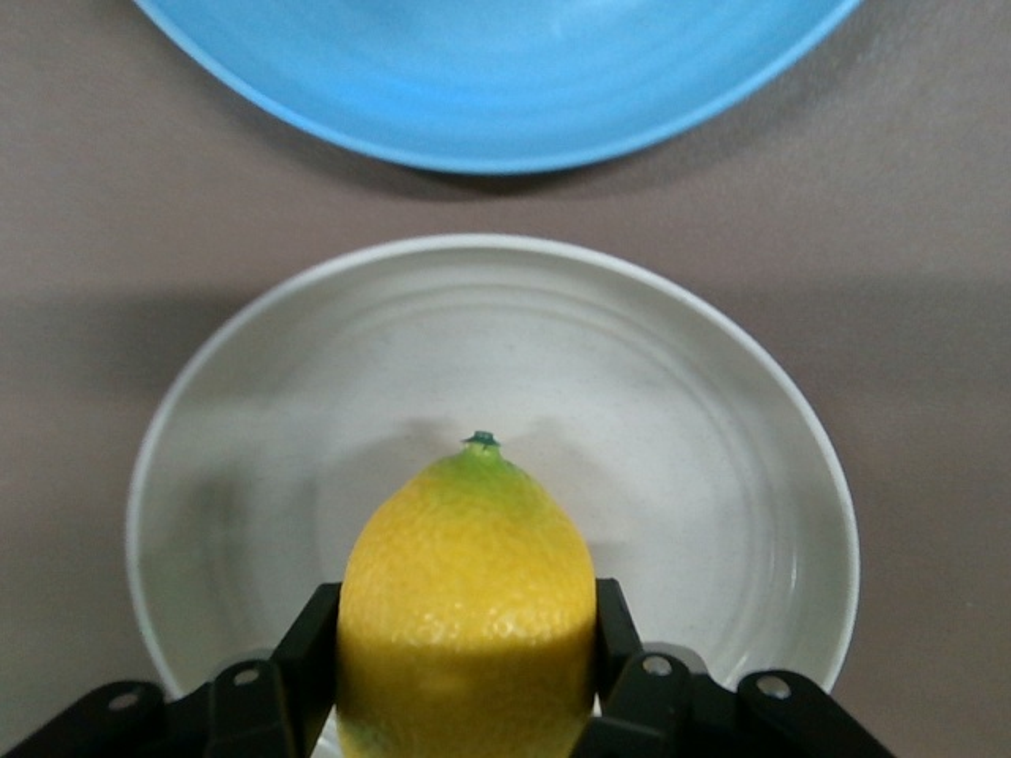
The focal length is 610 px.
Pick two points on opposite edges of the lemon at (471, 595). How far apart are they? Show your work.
Physical span ≈ 5.4 cm
Edges: (342, 595), (594, 595)
Span in pixels = 594 − 342 = 252 px
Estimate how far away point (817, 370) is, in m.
0.167
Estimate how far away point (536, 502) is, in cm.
13.6
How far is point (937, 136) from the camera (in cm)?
15.0
